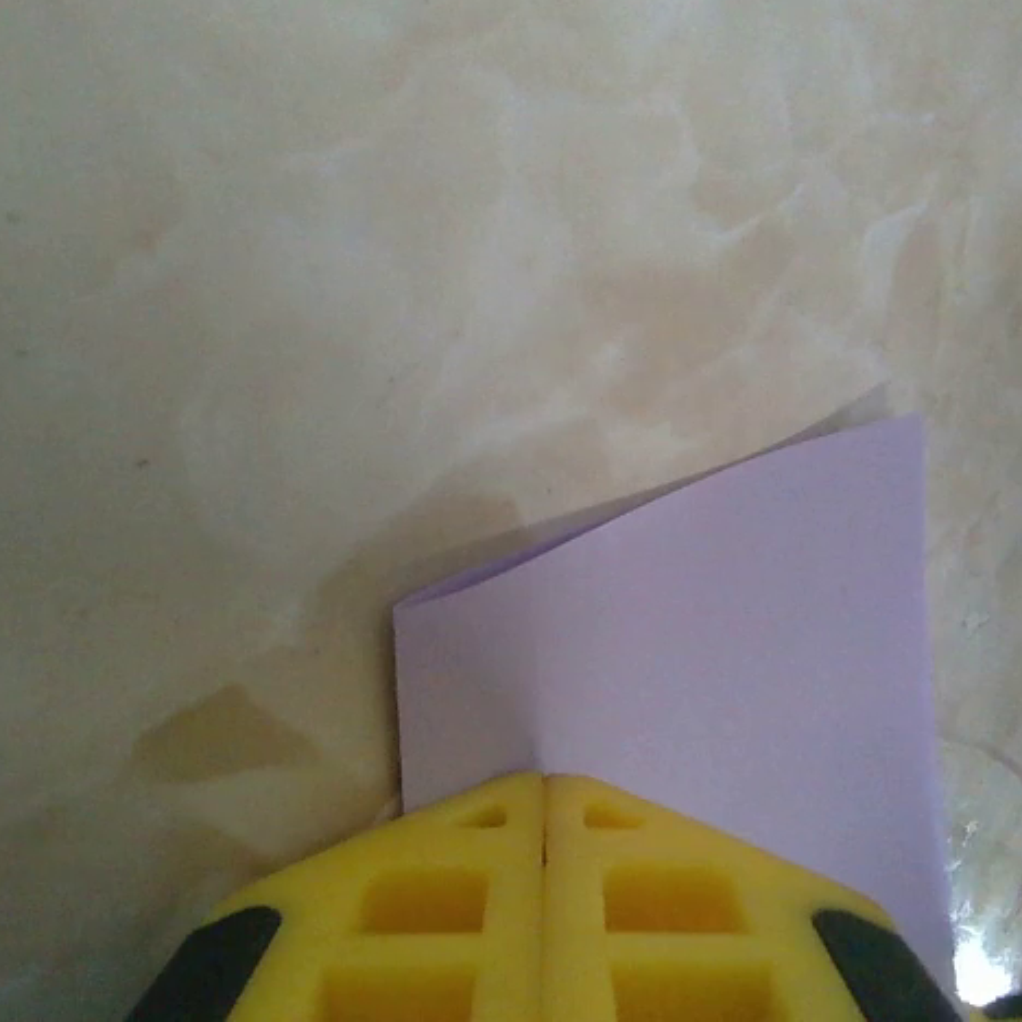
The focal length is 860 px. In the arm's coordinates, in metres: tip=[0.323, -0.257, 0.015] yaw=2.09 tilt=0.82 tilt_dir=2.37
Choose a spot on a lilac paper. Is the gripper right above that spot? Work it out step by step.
Lilac paper: at (712, 651)
Where the gripper would land: (531, 811)
Offset right in the picture ≈ 0.029 m
Offset up in the picture ≈ 0.011 m
Picture right, in the arm's axes = (cos(yaw), sin(yaw)) = (cos(2.09), sin(2.09)) = (-0.496, 0.868)
Picture up, in the arm's axes = (-sin(yaw), cos(yaw)) = (-0.868, -0.496)
Move = offset right × picture right + offset up × picture up = 0.029 × (-0.496, 0.868) + 0.011 × (-0.868, -0.496) = (-0.024, 0.020) m
Target = tip + move = (0.323, -0.257) + (-0.024, 0.020) = (0.299, -0.237) m
Distance to move = √((-0.024)² + 0.020²) = 0.031 m
Lined up (within 0.02 m)? 0.031 ≥ 0.02, so no
